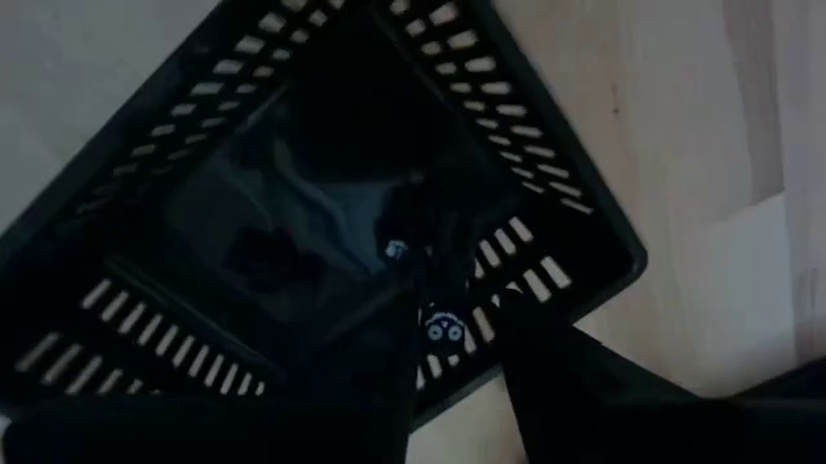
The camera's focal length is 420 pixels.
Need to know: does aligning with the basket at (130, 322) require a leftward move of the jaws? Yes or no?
Yes
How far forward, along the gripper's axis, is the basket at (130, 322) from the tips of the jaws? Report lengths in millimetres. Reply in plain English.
The approach-axis offset between the TCP and the basket at (130, 322) is 23 mm.
